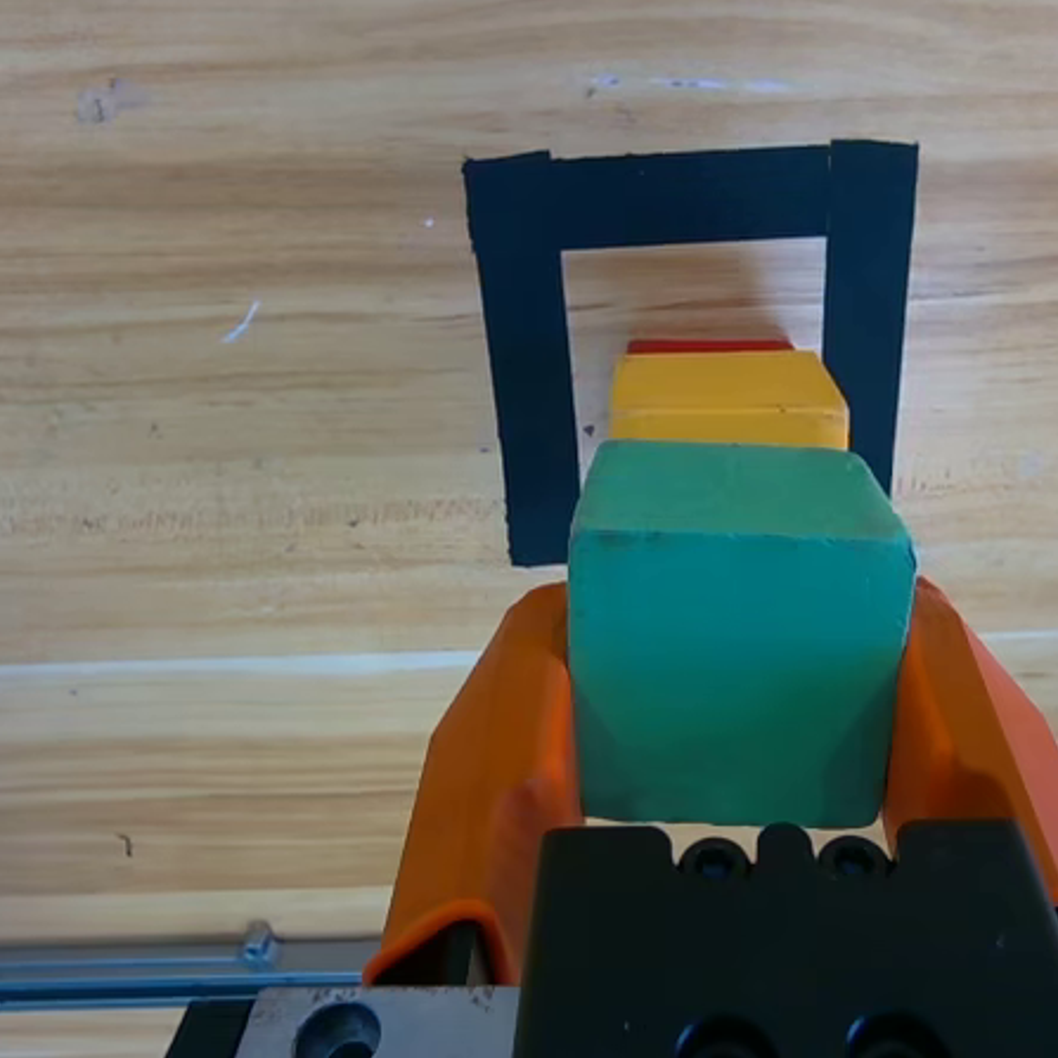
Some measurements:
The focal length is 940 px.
Query: With y pointing up, when moving the mouse from the small matte yellow cube at (737, 396) to the green cube at (742, 573), is the vertical offset positive or negative?
Result: negative
Query: Suppose a sound pulse were emitted from the camera. Which would it hit later, the green cube at (742, 573) or the small matte yellow cube at (737, 396)?
Result: the small matte yellow cube
